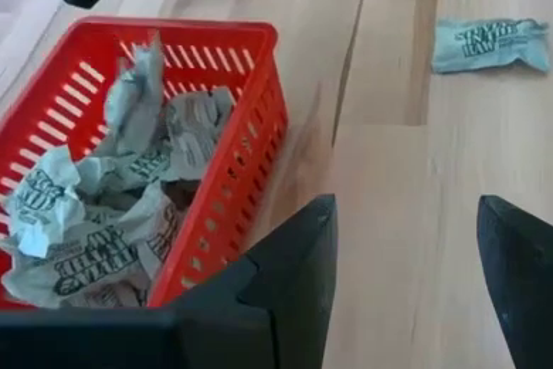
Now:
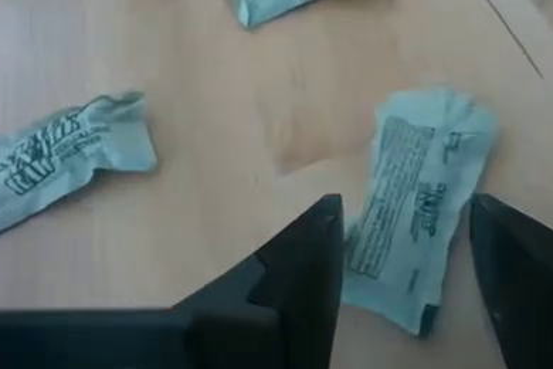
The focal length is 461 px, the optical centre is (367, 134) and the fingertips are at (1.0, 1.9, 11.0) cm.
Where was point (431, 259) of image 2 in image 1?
out of view
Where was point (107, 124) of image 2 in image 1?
[530, 36]
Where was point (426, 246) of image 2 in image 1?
out of view
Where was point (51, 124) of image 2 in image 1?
[495, 24]
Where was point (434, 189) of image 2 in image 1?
out of view
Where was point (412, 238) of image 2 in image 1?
out of view
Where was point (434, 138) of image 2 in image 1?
out of view
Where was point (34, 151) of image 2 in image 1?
[483, 36]
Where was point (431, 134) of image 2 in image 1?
out of view
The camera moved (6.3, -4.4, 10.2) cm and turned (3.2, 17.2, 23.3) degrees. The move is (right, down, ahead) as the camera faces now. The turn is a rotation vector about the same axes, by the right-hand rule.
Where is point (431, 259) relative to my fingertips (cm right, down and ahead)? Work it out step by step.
In image 1: out of view, so can't triangulate
Depth by eye ≈ 10.2 cm
Right of the camera = (x − centre x) × depth / focal length = (431 − 367) × 10.2 / 461 = 1.4 cm
Down from the camera = (y − centre y) × depth / focal length = (259 − 134) × 10.2 / 461 = 2.8 cm
From the fingertips = (right, down, depth) − fingertips = (1.4, 2.8, 10.2) − (1.0, 1.9, 11.0) = (0.4, 0.9, -0.8) cm
Between the fingers? yes
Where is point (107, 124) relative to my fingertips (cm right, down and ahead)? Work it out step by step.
In image 1: (530, 36)
Lens distortion: small
With the camera's turn undone = (530, 36) rotated by (-3.2, -17.2, -23.3) degrees = (345, 40)
Parallax in x = 345 − 107 = 238 px
Pixels from centre = 345 − 367 = -22 px
Depth = (focal length × move right − pixels from centre × move ahead) / parallax = (461 × 6.3 − (-22) × 10.2) / 238 = (2904.3 − (-224.4)) / 238 = 3128.7 / 238 = 13.1 cm
Right of the camera = (x − centre x) × depth / focal length = (107 − 367) × 13.1 / 461 = -7.4 cm
Down from the camera = (y − centre y) × depth / focal length = (124 − 134) × 13.1 / 461 = -0.3 cm
From the fingertips = (right, down, depth) − fingertips = (-7.4, -0.3, 13.1) − (1.0, 1.9, 11.0) = (-8.4, -2.2, 2.1) cm
Between the fingers? no
